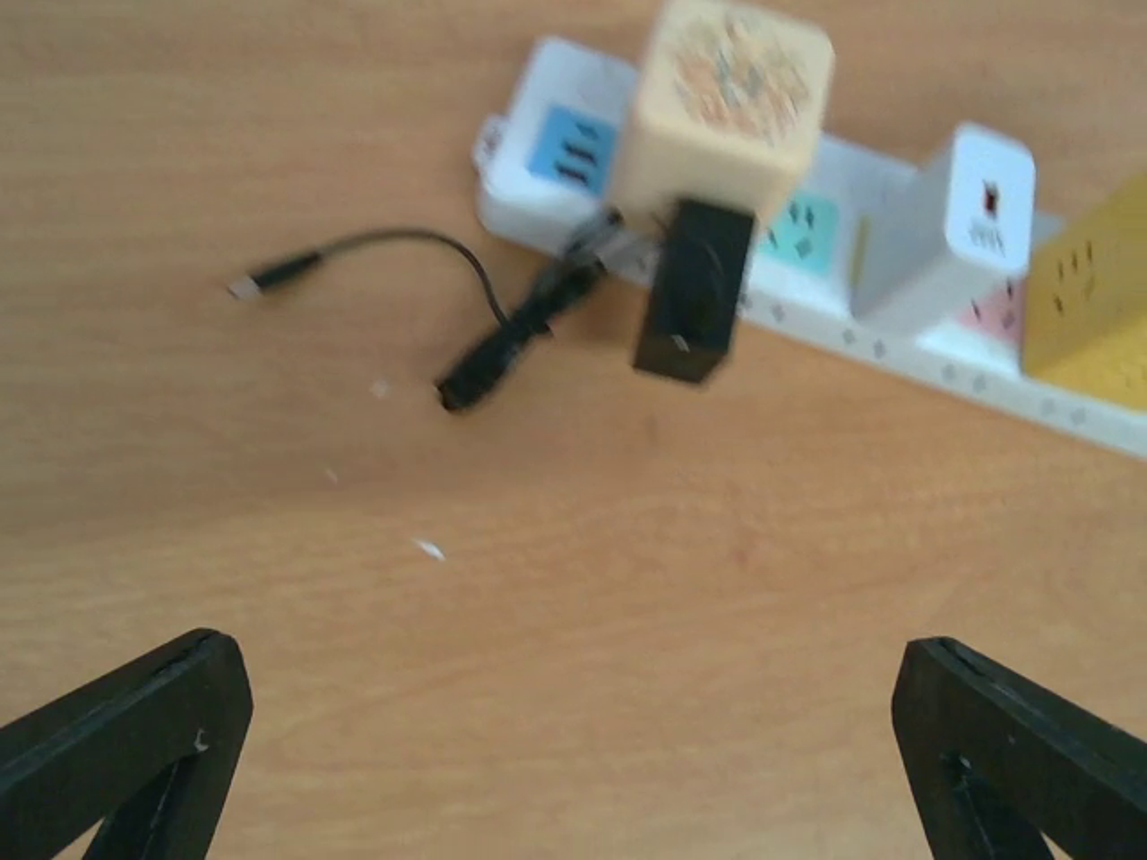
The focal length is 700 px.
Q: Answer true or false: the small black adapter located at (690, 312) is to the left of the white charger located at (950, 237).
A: true
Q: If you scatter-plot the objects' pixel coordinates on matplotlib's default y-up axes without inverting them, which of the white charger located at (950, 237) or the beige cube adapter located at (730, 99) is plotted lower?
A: the beige cube adapter
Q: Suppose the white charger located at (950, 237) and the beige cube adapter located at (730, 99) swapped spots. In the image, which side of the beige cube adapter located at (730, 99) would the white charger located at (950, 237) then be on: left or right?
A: left
